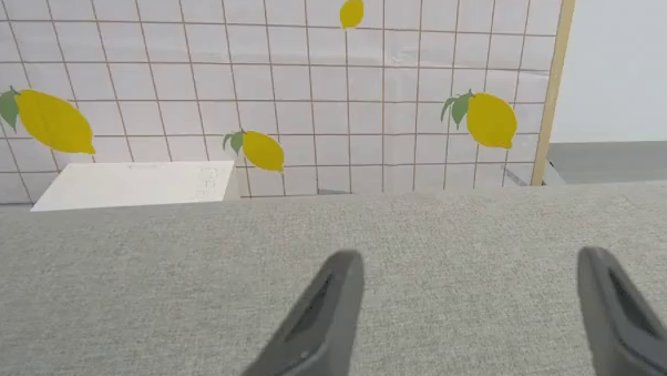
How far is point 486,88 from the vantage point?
75.2cm

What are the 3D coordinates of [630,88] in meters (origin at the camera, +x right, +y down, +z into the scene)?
(0.540, -0.189, 0.937)

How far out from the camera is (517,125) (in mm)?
781

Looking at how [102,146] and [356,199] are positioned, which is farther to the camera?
[102,146]

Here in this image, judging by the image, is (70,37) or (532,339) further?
(70,37)

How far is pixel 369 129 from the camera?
78.4cm

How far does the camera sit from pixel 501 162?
0.808 meters

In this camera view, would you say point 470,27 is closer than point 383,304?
No

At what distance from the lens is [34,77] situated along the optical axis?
29.46 inches

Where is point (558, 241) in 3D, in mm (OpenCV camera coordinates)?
(111, 26, 257)

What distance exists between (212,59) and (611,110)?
2.281 ft

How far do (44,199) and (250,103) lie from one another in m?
0.268

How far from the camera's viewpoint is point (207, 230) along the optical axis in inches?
11.06

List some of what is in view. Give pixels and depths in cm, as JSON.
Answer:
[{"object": "lemon-print wall", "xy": [130, 13], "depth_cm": 71.2}]

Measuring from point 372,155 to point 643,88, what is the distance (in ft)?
1.787

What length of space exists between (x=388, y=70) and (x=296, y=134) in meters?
0.154

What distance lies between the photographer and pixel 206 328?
0.216 metres

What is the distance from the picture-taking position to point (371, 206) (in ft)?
0.972
